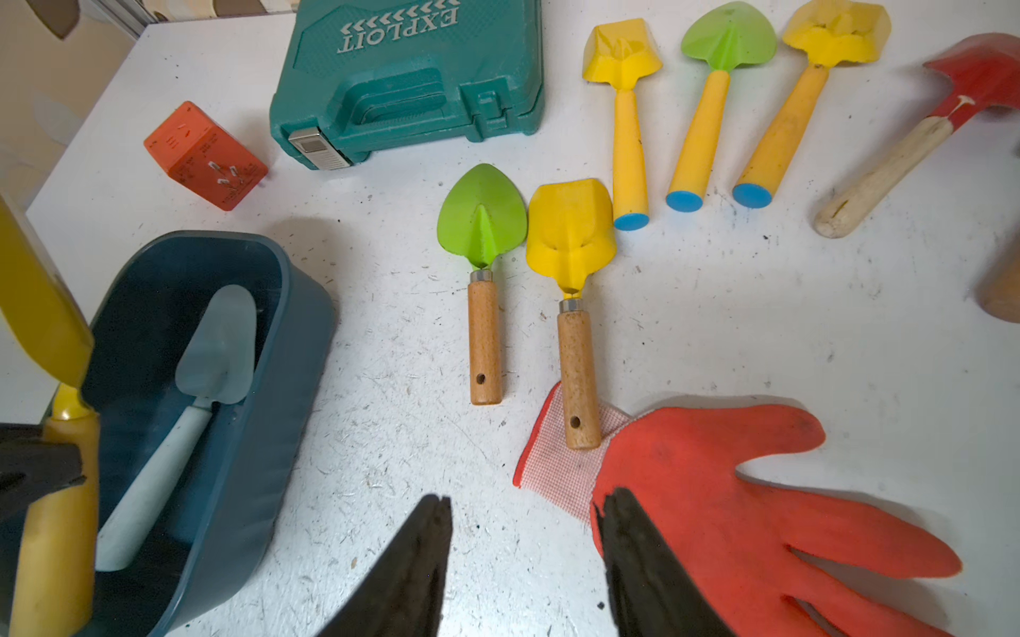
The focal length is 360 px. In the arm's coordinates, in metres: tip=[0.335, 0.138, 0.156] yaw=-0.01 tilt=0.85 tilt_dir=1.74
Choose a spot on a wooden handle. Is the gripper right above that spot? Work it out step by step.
Wooden handle: at (483, 295)
Going straight down, the gripper lands at: (562, 484)
Error right in the image ≈ -0.049 m
Error up in the image ≈ 0.113 m
Image right, in the arm's axes = (cos(yaw), sin(yaw)) = (cos(-0.01), sin(-0.01)) = (1.000, -0.010)
Image up, in the arm's axes = (-sin(yaw), cos(yaw)) = (0.010, 1.000)
Move = error right × image right + error up × image up = -0.049 × (1.000, -0.010) + 0.113 × (0.010, 1.000) = (-0.048, 0.113) m
New position = tip + move = (0.335, 0.138) + (-0.048, 0.113) = (0.287, 0.251) m
Distance to move = √((-0.048)² + 0.113²) = 0.123 m
Lined up (within 0.02 m)? 0.123 ≥ 0.02, so no
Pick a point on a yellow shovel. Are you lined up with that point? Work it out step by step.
Yellow shovel: at (621, 58)
Going straight down, the gripper lands at: (562, 484)
Error right in the image ≈ 0.060 m
Error up in the image ≈ 0.299 m
Image right, in the arm's axes = (cos(yaw), sin(yaw)) = (cos(-0.01), sin(-0.01)) = (1.000, -0.010)
Image up, in the arm's axes = (-sin(yaw), cos(yaw)) = (0.010, 1.000)
Move = error right × image right + error up × image up = 0.060 × (1.000, -0.010) + 0.299 × (0.010, 1.000) = (0.063, 0.298) m
New position = tip + move = (0.335, 0.138) + (0.063, 0.298) = (0.398, 0.436) m
Distance to move = √(0.063² + 0.298²) = 0.305 m
Lined up (within 0.02 m)? 0.305 ≥ 0.02, so no
